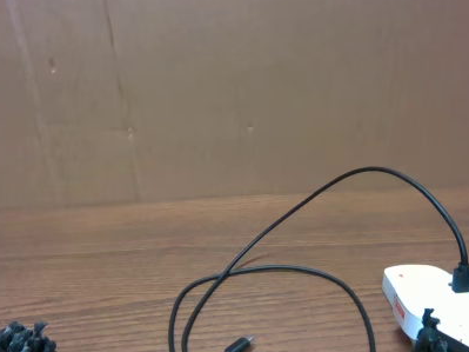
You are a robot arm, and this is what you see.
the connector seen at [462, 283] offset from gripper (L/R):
Right 176 mm
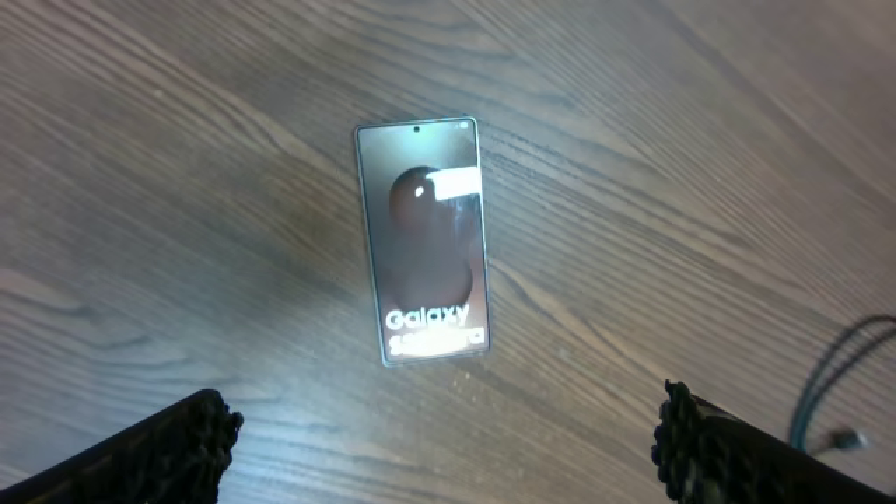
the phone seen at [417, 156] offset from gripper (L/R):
Left 20 mm
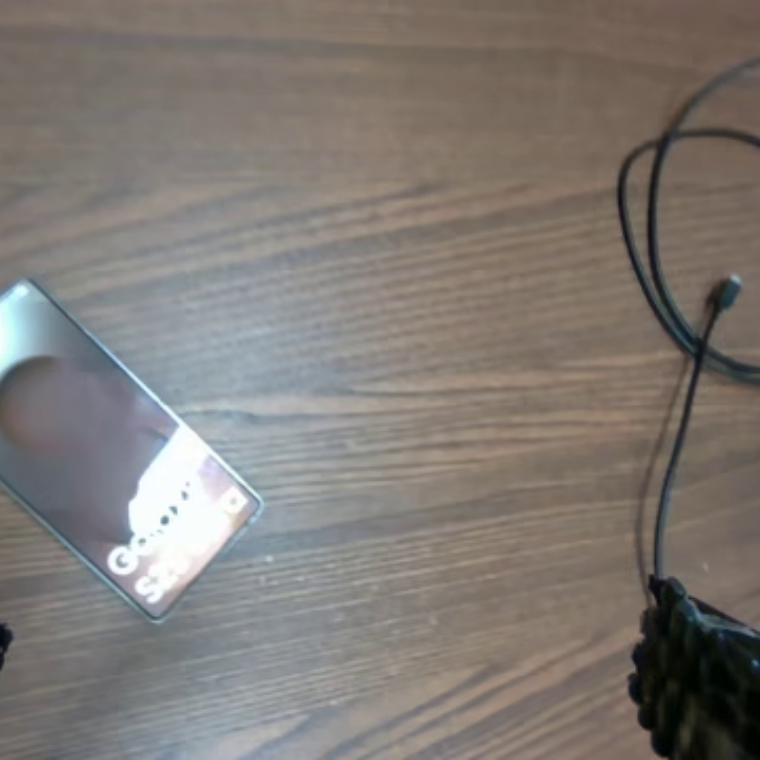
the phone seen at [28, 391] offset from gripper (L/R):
Left 140 mm
